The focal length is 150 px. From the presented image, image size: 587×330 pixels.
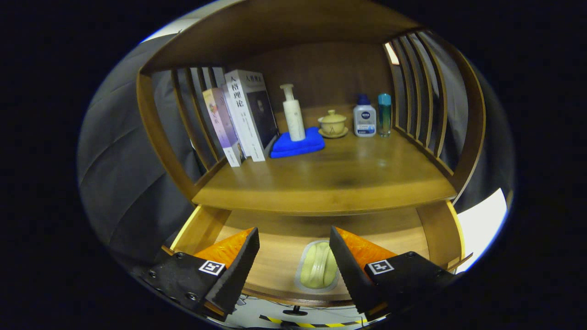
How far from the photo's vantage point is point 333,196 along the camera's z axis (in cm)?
22.2

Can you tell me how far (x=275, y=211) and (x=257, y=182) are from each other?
0.321 feet

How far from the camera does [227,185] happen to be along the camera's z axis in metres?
0.305

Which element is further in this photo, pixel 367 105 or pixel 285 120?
pixel 285 120

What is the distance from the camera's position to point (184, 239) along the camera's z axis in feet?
0.690

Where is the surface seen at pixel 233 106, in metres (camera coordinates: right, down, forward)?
(-0.151, -0.176, 0.303)

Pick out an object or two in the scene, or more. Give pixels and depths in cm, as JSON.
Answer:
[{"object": "lidded cup", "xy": [333, 123], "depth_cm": 37.0}, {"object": "teal bottle", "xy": [384, 113], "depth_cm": 33.1}, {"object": "counter", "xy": [339, 178], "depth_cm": 25.7}, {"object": "white pump bottle", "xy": [293, 114], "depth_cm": 36.7}, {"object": "pulled-out drawer", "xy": [279, 256], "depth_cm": 25.4}, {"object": "blue cloth", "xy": [298, 144], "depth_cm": 36.4}]

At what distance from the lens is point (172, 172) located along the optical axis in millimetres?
231

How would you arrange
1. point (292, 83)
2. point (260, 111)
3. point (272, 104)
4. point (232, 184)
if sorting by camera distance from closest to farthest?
point (232, 184), point (260, 111), point (292, 83), point (272, 104)

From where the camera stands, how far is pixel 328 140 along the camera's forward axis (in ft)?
1.353

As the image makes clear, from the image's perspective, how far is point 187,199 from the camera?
0.269 metres

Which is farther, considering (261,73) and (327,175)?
(261,73)

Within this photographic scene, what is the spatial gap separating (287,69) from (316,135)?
0.270 m

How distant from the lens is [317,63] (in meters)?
0.340

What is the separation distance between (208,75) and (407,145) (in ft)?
1.988

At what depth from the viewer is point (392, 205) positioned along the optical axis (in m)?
0.178

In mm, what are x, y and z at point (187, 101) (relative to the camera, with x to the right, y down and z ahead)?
(-269, -195, 257)

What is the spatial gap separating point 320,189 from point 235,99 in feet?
0.927
